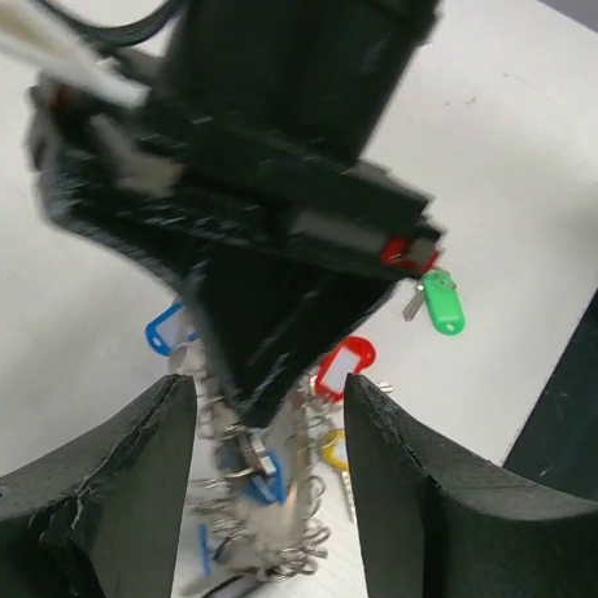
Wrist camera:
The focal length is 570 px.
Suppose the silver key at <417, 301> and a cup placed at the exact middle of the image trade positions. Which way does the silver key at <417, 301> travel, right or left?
Left.
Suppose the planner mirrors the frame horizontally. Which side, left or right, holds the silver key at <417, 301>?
Left.
